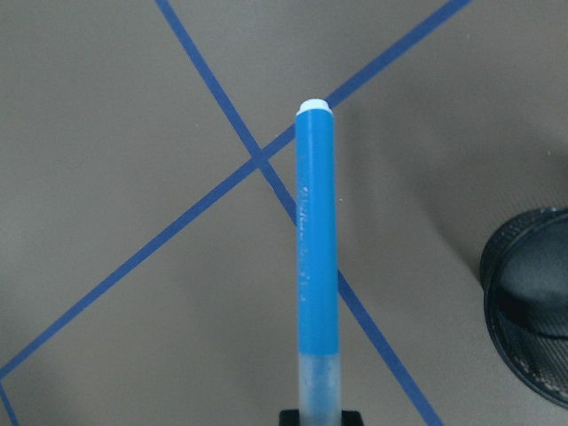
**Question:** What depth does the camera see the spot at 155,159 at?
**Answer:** ~37.0 cm

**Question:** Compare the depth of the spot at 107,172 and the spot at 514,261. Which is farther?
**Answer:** The spot at 107,172

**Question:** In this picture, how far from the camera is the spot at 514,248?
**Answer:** ~18.2 cm

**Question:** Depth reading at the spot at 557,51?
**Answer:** ~25.2 cm

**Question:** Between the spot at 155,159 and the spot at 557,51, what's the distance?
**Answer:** ~31.3 cm

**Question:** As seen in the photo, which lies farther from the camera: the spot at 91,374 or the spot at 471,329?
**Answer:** The spot at 91,374

